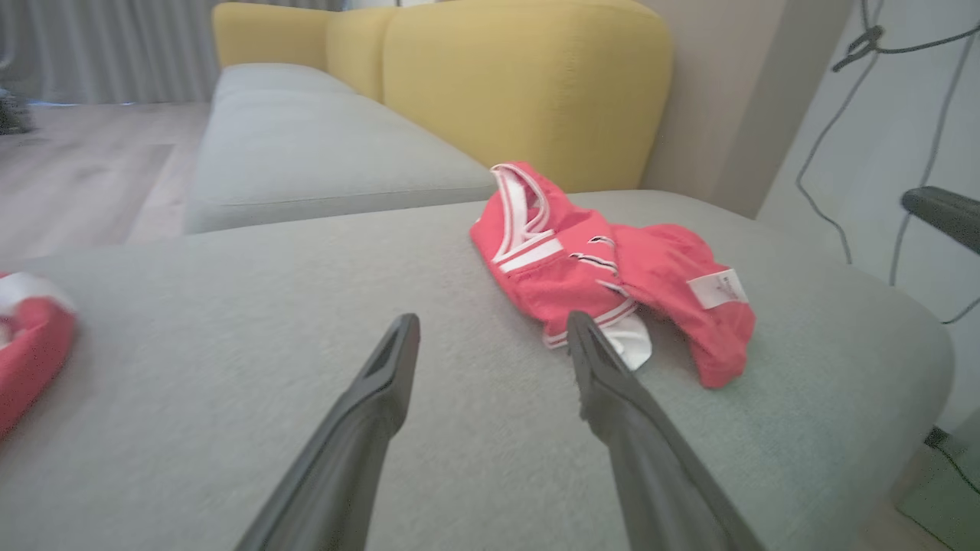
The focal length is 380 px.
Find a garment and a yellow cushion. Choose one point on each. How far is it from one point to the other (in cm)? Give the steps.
Garment: at (570, 261), depth ≈ 27.0 cm
Yellow cushion: at (358, 25), depth ≈ 162.3 cm
Difference in the image plane ≈ 132.3 cm
Depth difference = 162.3 - 27.0 = 135.3 cm
Distance = √(difference in the image plane² + depth difference²) = √(132.3² + 135.3²) = 189.2 cm
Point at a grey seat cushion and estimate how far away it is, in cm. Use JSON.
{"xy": [236, 318], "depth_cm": 26.1}
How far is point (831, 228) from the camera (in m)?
0.783
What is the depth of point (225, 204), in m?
0.538
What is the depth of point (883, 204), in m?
0.696
